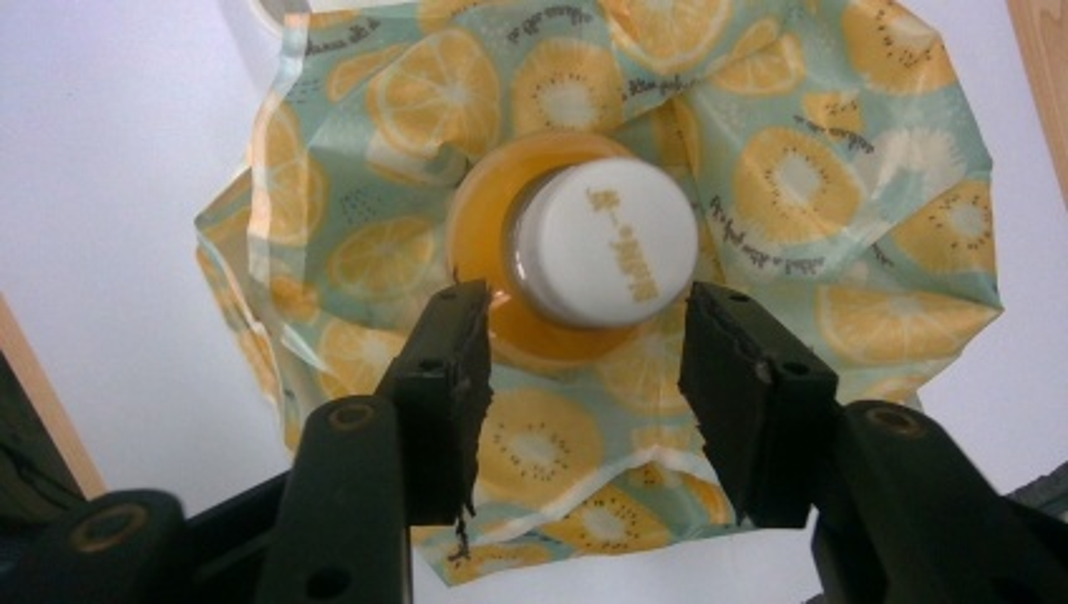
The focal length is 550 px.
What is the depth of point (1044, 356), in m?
0.309
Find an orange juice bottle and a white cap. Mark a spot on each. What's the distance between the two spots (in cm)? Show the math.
Orange juice bottle: at (573, 227), depth ~ 9.4 cm
White cap: at (605, 227), depth ~ 9.4 cm
Difference across the image ~ 0.6 cm
Depth difference = 9.4 - 9.4 = 0.0 cm
Straight-line distance = sqrt(difference across the image**2 + depth difference**2) = sqrt(0.6**2 + 0.0**2) = 0.6 cm
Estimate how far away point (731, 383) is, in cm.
8.4
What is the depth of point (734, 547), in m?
0.285
